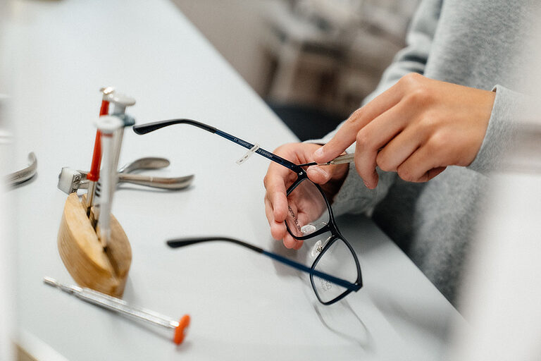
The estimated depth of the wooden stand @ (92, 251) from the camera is 37 cm.
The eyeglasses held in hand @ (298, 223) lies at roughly 46 cm from the camera.
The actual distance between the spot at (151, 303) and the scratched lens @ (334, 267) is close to 13 cm.
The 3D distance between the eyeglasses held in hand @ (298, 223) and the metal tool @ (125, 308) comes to 15 cm.
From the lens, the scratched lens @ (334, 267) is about 43 cm away.
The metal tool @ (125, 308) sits 37 cm from the camera.
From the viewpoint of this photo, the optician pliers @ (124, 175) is 48 cm away.
